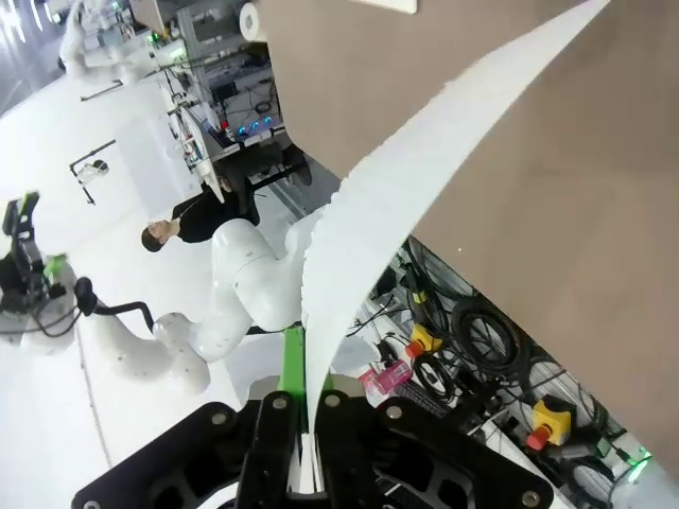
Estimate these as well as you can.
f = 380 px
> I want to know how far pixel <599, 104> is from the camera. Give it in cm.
Around 23 centimeters.
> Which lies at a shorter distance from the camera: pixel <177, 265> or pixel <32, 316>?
pixel <32, 316>
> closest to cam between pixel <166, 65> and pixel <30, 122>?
Pixel <166, 65> is closer to the camera.
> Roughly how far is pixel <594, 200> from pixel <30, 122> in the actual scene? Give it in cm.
Close to 368 centimeters.
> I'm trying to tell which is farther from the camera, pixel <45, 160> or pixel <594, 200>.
Pixel <45, 160> is the more distant one.
